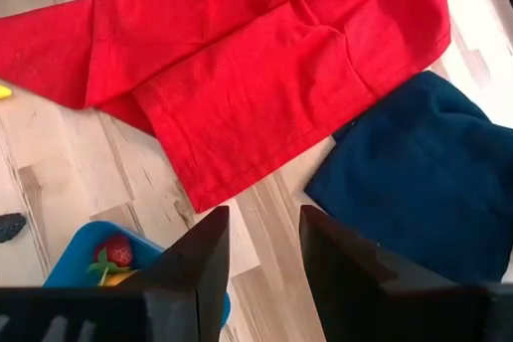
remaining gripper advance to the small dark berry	13.2 cm
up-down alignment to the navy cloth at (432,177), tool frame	7.8 cm down
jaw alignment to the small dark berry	20.6 cm to the left, 8.7 cm down
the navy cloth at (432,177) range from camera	34.1 cm
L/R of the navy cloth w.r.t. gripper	right
